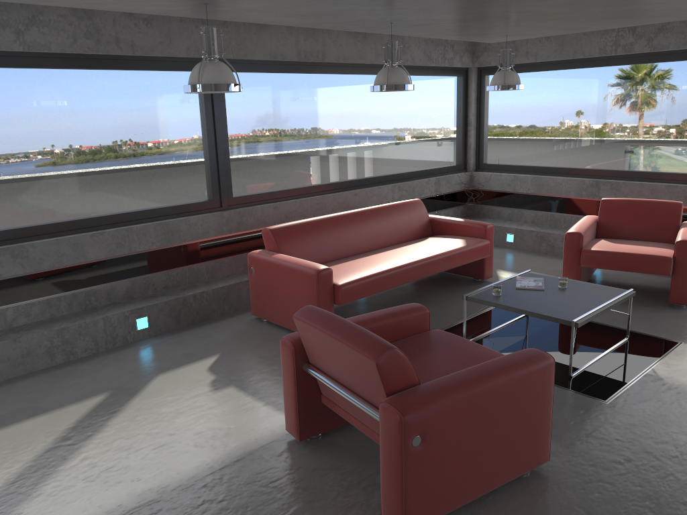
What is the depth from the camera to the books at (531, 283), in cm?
513.5
